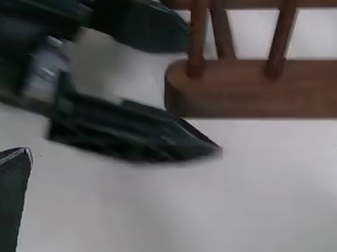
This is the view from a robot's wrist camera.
camera range gap the rack at [333, 80] over the surface at [228, 210] ... 34 millimeters.
camera range gap the surface at [253, 29] over the surface at [79, 100] ... 92 millimeters.
the surface at [72, 5] depth ... 188 millimeters.
viewer distance to the surface at [118, 196] ... 195 millimeters.
camera range to the surface at [232, 189] ... 202 millimeters.
